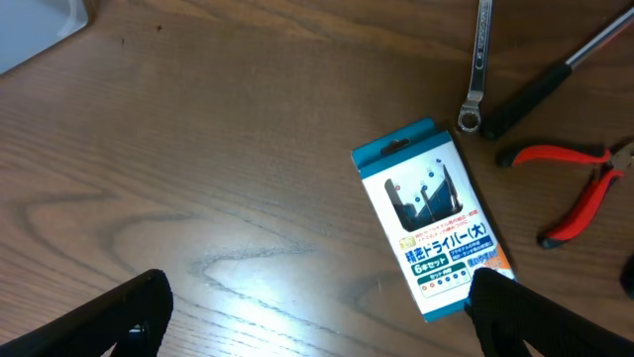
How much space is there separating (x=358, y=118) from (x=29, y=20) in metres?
0.334

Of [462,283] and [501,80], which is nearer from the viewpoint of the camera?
[462,283]

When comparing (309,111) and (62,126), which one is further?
(62,126)

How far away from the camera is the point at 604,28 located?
0.257m

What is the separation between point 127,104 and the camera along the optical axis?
303 millimetres

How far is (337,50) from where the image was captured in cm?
28.2

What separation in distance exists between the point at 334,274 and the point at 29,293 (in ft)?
0.986

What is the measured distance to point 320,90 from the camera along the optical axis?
0.928ft

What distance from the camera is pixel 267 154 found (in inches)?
11.31

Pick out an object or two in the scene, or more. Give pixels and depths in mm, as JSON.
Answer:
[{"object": "blue-and-white screwdriver-bit packet", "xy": [430, 218], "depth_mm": 249}, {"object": "silver wrench", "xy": [478, 59], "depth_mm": 262}, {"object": "container", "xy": [36, 29], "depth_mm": 311}]

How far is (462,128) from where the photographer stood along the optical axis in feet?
0.859

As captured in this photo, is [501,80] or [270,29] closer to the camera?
[501,80]

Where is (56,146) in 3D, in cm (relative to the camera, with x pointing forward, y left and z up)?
(31.1, 25.1, 3.0)

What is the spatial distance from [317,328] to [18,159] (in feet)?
1.096

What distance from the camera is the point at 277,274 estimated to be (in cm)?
28.5

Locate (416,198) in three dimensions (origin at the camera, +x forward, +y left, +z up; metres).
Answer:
(0.251, -0.080, -0.017)

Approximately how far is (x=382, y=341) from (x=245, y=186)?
0.180 metres

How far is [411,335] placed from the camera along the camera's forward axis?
0.890ft
